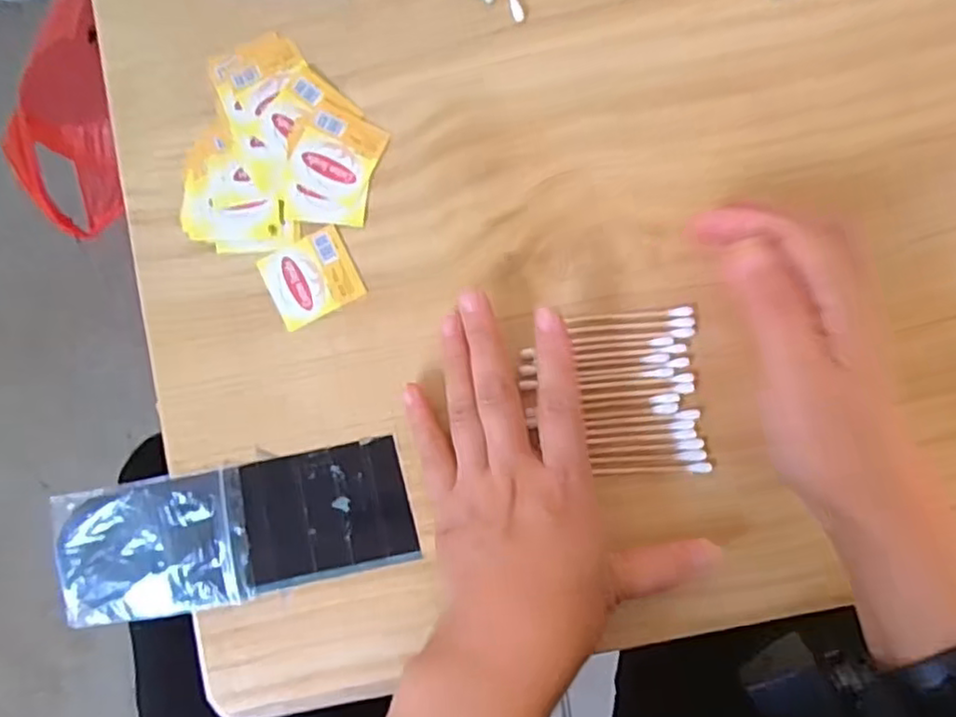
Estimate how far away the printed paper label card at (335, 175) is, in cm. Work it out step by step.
Edge pixels: (345, 111), (312, 223)
True size ≈ 5.8 cm
Size in pixels = √((345 − 312)² + (223 − 111)²) = 117 px
Focal length ≈ 660 px
Depth = focal length × true size / size in pixels = 660 × 5.8 / 117 = 32.7 cm
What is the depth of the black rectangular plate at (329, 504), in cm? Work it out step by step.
Edge pixels: (244, 529), (407, 493)
True size ≈ 7.9 cm
Size in pixels = √((407 − 244)² + (529 − 493)²) = 167 px
Depth = focal length × true size / size in pixels = 660 × 7.9 / 167 = 31.2 cm
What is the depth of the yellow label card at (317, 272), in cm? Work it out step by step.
Edge pixels: (270, 297), (351, 256)
True size ≈ 4.4 cm
Size in pixels = √((351 − 270)² + (297 − 256)²) = 91 px
Depth = focal length × true size / size in pixels = 660 × 4.4 / 91 = 31.9 cm
